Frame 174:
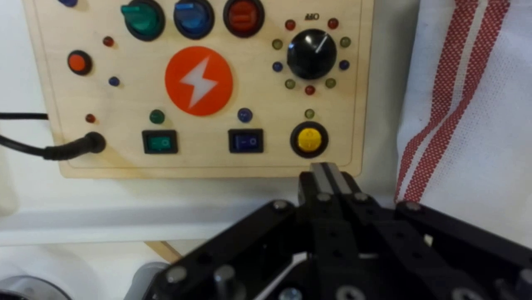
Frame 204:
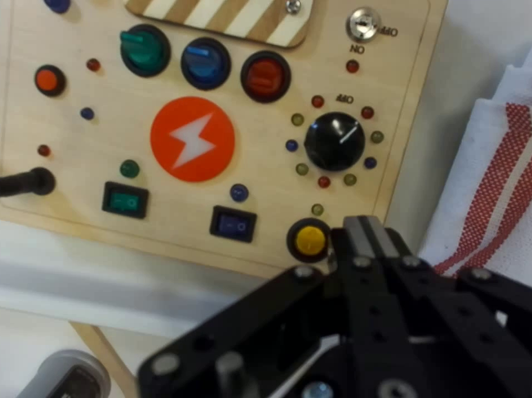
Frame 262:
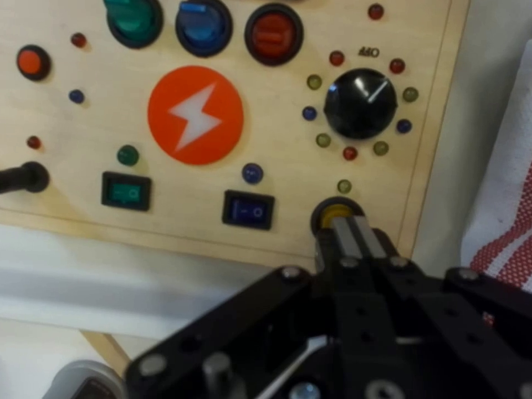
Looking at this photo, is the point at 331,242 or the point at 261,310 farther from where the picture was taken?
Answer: point at 331,242
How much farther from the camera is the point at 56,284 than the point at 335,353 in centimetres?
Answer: 12.0
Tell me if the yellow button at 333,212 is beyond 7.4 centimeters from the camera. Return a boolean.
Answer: true
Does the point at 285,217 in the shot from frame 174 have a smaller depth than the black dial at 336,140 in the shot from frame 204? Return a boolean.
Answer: true
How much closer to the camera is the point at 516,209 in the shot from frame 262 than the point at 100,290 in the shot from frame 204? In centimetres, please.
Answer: 7.0
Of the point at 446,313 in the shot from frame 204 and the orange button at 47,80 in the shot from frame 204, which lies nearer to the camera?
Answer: point at 446,313 in the shot from frame 204
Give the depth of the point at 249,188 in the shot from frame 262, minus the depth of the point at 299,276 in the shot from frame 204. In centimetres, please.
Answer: 5.3
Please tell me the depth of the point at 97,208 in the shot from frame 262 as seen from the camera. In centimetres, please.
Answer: 18.0
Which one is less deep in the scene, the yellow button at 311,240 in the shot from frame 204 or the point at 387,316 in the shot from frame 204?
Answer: point at 387,316 in the shot from frame 204
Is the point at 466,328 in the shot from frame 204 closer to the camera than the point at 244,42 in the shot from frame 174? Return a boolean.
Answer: true
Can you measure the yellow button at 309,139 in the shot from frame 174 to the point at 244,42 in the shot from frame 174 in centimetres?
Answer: 6.7
